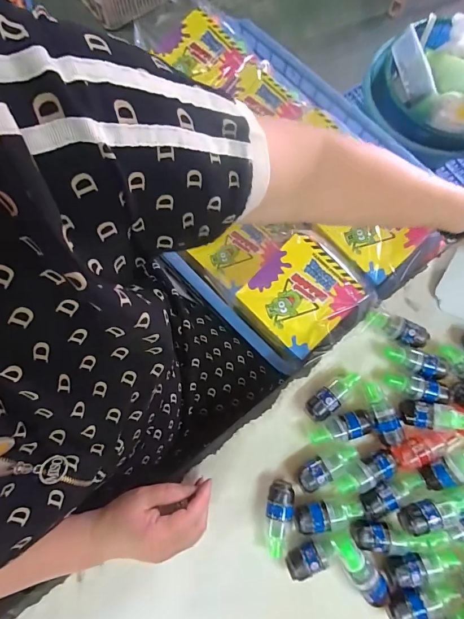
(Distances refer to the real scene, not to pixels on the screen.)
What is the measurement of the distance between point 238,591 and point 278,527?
89 mm

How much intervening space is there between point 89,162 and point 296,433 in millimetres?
379

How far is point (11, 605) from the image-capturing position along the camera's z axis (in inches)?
15.33

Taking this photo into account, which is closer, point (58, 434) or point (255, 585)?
point (58, 434)

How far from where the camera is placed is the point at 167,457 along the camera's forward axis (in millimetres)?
474

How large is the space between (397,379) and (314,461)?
142mm

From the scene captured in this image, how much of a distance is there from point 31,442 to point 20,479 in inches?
1.16

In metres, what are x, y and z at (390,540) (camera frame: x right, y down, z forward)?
(0.174, 0.255, 0.381)

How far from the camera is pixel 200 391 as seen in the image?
0.50 m

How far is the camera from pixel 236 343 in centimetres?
54.5

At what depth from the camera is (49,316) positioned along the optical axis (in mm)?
198

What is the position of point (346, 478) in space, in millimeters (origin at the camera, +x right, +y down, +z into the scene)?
(133, 196, 401)

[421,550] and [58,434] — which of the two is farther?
[421,550]

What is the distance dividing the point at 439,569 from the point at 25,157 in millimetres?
514

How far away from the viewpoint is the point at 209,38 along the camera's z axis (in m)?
0.57

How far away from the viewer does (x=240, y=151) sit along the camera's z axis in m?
0.23

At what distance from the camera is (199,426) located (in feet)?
1.64

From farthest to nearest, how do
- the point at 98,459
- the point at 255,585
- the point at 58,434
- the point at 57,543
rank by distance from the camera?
1. the point at 255,585
2. the point at 57,543
3. the point at 98,459
4. the point at 58,434

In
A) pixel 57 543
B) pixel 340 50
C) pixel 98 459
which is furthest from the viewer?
pixel 340 50

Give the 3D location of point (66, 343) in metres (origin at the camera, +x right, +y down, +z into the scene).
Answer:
(-0.104, 0.021, 0.216)

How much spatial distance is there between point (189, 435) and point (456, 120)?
87.9 centimetres

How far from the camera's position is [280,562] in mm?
394

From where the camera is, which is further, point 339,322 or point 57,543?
point 339,322
